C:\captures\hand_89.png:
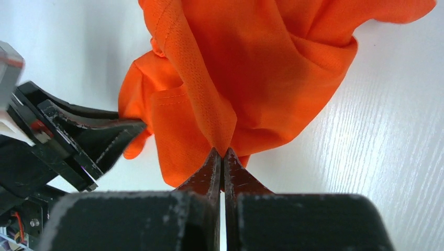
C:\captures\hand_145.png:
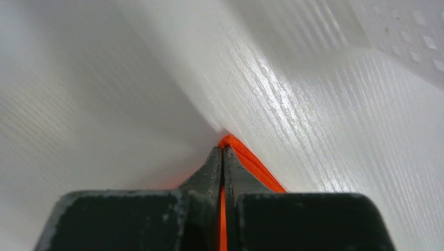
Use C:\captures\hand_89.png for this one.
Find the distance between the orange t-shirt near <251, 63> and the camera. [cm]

about 19.6 cm

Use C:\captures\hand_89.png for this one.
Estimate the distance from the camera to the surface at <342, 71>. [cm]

about 19.7 cm

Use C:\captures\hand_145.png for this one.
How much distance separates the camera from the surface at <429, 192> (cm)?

about 19.2 cm

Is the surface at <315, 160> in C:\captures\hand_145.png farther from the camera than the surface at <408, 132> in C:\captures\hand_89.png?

nope

